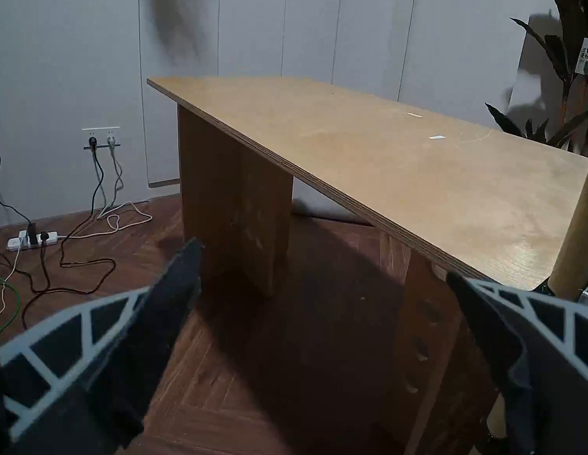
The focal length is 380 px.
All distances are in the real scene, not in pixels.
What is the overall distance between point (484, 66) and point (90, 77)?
1.945 metres

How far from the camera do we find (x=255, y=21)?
1.980 m

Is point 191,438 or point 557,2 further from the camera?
point 557,2

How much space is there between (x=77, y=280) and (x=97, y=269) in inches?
3.70

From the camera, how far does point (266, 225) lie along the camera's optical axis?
54.81 inches

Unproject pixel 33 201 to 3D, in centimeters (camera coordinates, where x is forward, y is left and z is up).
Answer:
(180.6, 127.9, 10.7)

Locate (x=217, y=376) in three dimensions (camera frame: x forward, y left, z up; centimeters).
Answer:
(113.6, 22.5, -43.8)

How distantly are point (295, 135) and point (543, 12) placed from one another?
1.418 metres

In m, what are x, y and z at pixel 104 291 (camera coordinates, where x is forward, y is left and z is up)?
(1.437, 0.708, -0.245)

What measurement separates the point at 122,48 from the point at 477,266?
6.272 ft

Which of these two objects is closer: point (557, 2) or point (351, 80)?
point (557, 2)

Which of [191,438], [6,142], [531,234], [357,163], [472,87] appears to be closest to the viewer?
[531,234]

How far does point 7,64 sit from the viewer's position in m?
1.476

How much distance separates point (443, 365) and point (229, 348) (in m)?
0.878

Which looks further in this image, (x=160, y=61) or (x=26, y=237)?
(x=160, y=61)

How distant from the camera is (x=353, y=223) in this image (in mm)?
1968

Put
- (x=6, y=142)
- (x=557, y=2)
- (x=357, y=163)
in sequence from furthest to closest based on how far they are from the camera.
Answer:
(x=6, y=142) → (x=557, y=2) → (x=357, y=163)

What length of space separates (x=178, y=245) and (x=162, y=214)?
1.042 feet

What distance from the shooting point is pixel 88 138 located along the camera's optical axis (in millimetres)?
1815

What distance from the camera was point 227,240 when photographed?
153.2 centimetres

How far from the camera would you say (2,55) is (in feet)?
4.748

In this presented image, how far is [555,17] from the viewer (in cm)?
127.1

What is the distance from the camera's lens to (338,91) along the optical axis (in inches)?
47.08
